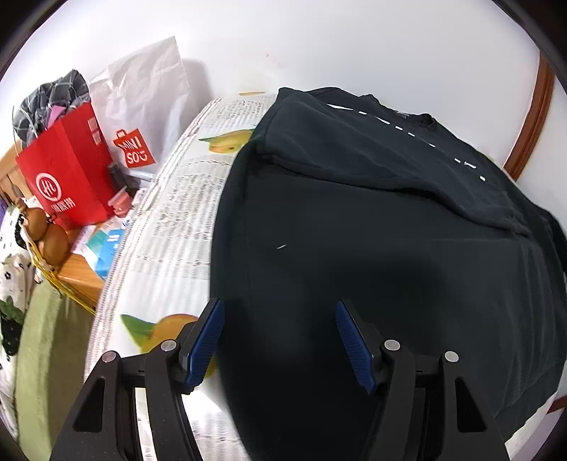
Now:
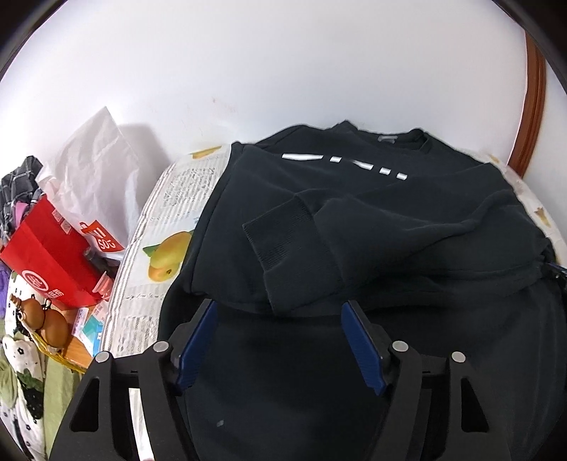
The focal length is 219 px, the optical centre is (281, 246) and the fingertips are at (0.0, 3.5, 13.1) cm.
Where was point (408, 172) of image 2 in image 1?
[416, 135]
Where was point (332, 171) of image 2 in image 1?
[361, 118]
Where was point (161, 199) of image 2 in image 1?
[214, 114]
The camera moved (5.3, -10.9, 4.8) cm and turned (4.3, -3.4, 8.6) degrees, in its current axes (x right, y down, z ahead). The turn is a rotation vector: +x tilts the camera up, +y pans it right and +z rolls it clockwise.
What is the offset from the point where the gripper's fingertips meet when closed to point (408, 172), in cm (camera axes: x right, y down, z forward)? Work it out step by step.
Same point in image 1: (416, 135)
Lens distortion: too large to triangulate
Depth ≈ 25.6 cm
Right of the camera ≈ 17.8 cm
Down from the camera ≈ -10.2 cm
From the fingertips = (right, down, depth) − fingertips = (17.8, -10.2, 25.6) − (0.0, 3.5, 13.1) = (17.8, -13.7, 12.5) cm
Between the fingers? no
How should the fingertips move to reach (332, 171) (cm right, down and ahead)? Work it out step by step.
Same point in image 1: (361, 118)
Lens distortion: too large to triangulate
Depth ≈ 25.3 cm
Right of the camera ≈ 6.3 cm
Down from the camera ≈ -9.2 cm
From the fingertips = (right, down, depth) − fingertips = (6.3, -9.2, 25.3) − (0.0, 3.5, 13.1) = (6.3, -12.7, 12.2) cm
Between the fingers? no
